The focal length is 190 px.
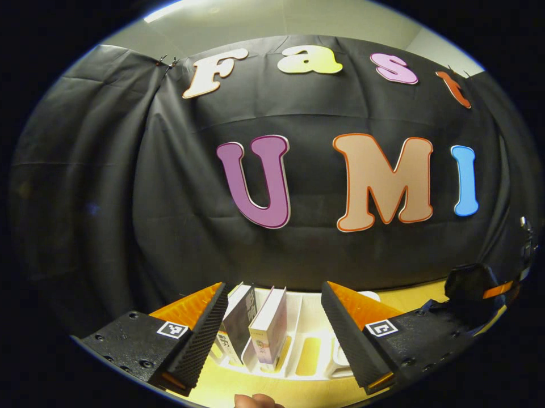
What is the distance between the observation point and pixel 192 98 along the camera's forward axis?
23.33 inches

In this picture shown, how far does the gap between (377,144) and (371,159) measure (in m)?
0.059

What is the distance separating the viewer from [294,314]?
1.305 feet

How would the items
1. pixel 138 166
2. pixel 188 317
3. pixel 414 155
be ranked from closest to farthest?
pixel 188 317 < pixel 414 155 < pixel 138 166

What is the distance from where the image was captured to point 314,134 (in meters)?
0.498

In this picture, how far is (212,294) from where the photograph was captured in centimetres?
11.4

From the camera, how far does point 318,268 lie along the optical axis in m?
0.552

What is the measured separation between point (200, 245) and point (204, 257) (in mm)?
58

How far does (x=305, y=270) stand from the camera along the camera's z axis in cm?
56.7

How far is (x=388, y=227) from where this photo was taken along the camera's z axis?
48.2 cm

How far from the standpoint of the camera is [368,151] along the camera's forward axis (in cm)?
45.0

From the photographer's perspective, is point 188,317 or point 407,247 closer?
point 188,317

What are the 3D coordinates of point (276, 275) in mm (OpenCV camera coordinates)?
(13, 286, 597)

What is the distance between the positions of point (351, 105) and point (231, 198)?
0.534m

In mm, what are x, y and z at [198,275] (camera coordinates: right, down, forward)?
(-297, 324, 631)

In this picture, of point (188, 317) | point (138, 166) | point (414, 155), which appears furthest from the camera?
point (138, 166)

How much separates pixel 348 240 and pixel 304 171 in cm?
27.4

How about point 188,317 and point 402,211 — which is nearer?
point 188,317

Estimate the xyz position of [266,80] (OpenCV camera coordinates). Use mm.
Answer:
(-22, -518, 525)

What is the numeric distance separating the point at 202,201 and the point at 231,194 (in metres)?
0.118

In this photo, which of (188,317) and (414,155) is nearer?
(188,317)

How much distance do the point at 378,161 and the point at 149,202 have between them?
824 mm

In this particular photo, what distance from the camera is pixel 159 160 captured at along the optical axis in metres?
0.603
